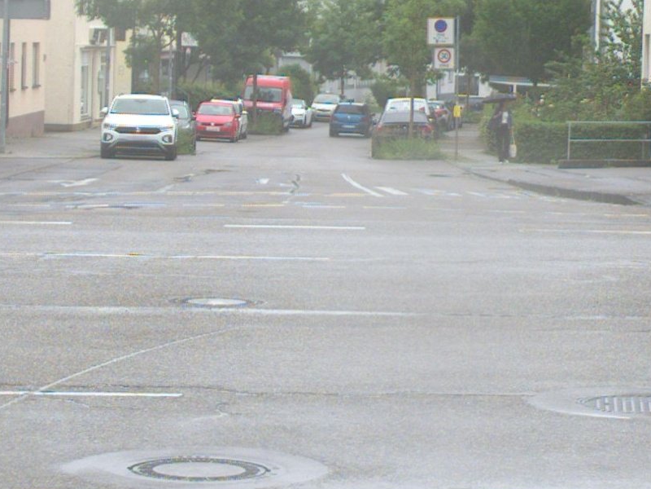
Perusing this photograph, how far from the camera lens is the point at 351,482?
13.3m

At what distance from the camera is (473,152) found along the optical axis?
77.7 metres

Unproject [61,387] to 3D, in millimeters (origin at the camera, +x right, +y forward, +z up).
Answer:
(-1580, 16688, -847)

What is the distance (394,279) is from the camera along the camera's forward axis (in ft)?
76.8

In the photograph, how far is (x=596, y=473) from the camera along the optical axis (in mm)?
13828

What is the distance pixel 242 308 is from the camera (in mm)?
21086

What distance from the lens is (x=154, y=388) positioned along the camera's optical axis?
55.4 feet

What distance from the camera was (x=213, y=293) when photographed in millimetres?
22041

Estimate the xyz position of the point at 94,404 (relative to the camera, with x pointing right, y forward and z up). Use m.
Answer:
(-1.31, 15.80, -0.90)

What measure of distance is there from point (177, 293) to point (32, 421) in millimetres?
6853

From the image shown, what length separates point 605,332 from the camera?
64.7ft

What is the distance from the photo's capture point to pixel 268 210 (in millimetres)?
31554

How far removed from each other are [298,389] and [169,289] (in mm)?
5670

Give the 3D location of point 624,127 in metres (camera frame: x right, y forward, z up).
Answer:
(8.06, 75.12, 3.13)

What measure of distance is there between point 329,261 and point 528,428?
957 cm
